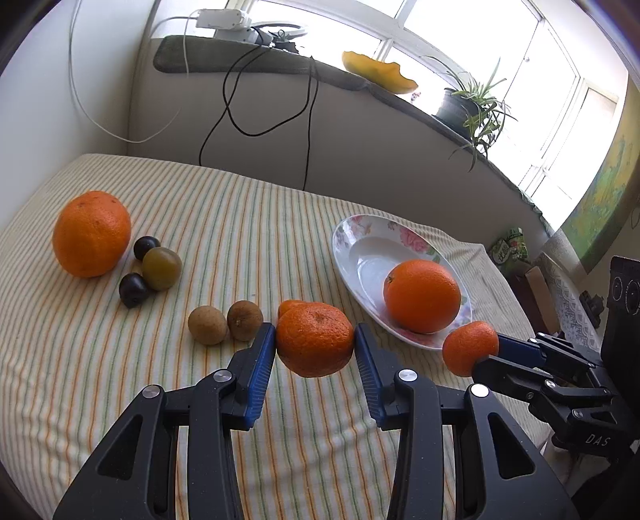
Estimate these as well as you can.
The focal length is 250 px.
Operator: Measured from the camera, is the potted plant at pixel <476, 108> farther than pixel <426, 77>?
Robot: no
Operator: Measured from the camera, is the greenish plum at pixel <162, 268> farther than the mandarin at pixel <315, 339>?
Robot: yes
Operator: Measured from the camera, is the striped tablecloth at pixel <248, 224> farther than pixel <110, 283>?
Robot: yes
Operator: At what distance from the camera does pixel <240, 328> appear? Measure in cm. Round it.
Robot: 15 cm
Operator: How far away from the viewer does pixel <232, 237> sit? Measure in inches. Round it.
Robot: 9 in
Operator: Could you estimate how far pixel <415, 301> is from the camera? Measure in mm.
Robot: 185 mm
